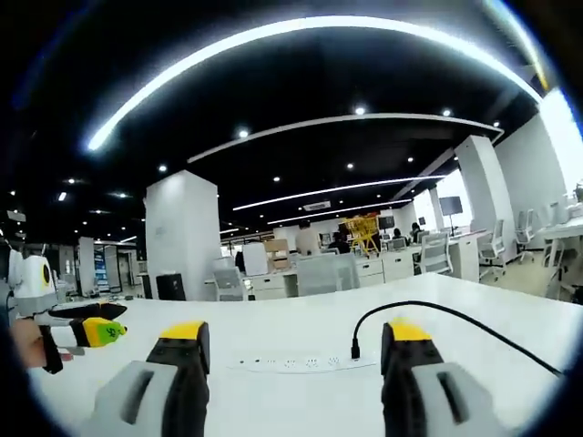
**Question:** Camera distance of the spot at (363, 168)?
**Answer:** 4.4 meters.

**Question:** Measure how far the spot at (271, 377) and the spot at (363, 168) are from each other.
**Answer:** 4.8 meters.

**Question:** please estimate depth for the spot at (211, 252)
**Answer:** 3.1 meters.

**Question:** Estimate the depth separation of the spot at (312, 300) relative to the spot at (271, 377).
**Answer:** 0.5 meters.

**Question:** Need depth of the spot at (284, 284) from the camera.
**Answer:** 2.3 meters.

**Question:** Please estimate how far the spot at (202, 204) lies from the spot at (211, 252).
**Answer:** 0.8 meters.

